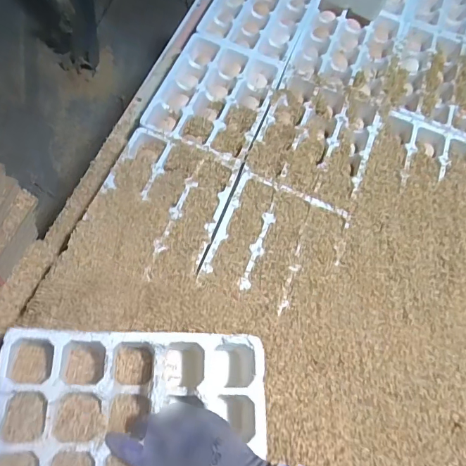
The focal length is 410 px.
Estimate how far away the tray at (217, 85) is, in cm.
72.4
